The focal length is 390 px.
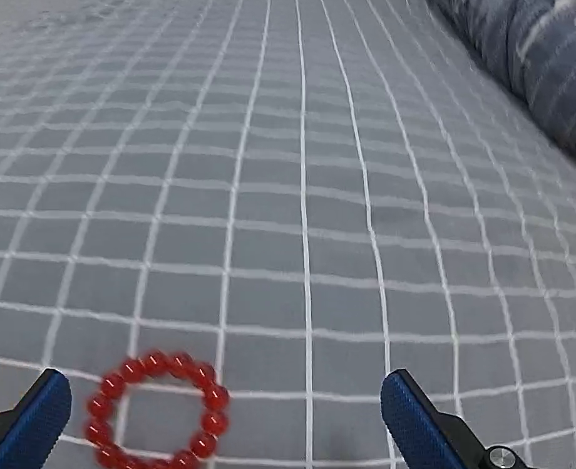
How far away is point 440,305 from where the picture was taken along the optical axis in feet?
0.793

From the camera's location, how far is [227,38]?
471 millimetres

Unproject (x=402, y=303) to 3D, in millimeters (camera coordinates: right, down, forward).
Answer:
(75, 42, 238)

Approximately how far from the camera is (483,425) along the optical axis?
193 millimetres

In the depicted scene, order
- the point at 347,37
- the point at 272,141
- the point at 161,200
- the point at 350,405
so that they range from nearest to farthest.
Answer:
the point at 350,405, the point at 161,200, the point at 272,141, the point at 347,37

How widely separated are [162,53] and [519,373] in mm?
485

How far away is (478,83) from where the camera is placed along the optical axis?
1.707 ft

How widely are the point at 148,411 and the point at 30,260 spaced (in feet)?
0.421

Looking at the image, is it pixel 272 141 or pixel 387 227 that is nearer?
pixel 387 227

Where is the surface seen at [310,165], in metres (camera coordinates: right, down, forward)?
(0.018, -0.054, 0.304)

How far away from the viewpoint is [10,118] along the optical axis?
0.307 m

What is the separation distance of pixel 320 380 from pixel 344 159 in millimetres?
185

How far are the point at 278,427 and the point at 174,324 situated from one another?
81 mm

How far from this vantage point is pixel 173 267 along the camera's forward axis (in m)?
0.227

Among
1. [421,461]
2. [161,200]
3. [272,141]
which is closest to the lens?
[421,461]

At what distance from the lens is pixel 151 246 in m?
0.233

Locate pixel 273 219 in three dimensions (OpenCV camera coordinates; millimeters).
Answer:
(-9, -10, 263)

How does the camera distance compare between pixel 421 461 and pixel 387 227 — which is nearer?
pixel 421 461

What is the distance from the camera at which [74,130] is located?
300 mm

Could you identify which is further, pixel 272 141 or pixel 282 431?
pixel 272 141

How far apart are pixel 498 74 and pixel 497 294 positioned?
470mm

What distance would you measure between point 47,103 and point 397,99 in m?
0.379

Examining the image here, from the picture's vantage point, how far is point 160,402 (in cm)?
17.8
